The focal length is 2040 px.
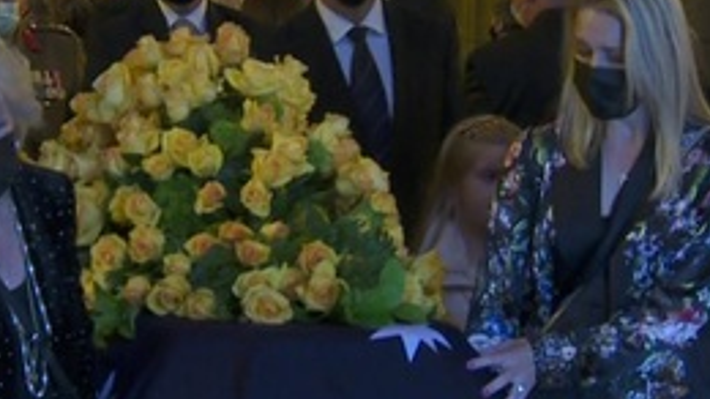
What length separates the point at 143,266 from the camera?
372cm

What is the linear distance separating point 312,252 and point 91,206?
0.51 m

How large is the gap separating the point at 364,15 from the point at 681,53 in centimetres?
228

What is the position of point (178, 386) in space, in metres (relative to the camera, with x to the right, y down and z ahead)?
(-0.30, 0.32, 3.47)

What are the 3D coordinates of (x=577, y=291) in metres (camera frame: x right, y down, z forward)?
(0.39, 0.16, 3.62)

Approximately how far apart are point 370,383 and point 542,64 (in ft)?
9.03

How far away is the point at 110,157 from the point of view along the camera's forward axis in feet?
12.4

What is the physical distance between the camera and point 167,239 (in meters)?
3.71

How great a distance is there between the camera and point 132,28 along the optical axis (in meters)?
5.99

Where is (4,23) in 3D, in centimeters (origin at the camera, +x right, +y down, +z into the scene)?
(-122, -61, 702)

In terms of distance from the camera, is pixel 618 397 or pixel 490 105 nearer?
pixel 618 397

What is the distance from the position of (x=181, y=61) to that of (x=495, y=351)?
82cm

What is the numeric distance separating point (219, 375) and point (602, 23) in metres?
0.89

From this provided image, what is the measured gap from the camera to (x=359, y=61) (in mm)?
5790

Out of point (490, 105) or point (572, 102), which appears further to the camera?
point (490, 105)

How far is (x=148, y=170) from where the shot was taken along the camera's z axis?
3.71 metres

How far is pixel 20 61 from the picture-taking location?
11.9 ft

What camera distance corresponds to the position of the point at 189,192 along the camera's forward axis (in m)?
3.72

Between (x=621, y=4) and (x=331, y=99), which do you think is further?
(x=331, y=99)

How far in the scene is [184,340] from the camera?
11.4ft

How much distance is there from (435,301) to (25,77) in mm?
836
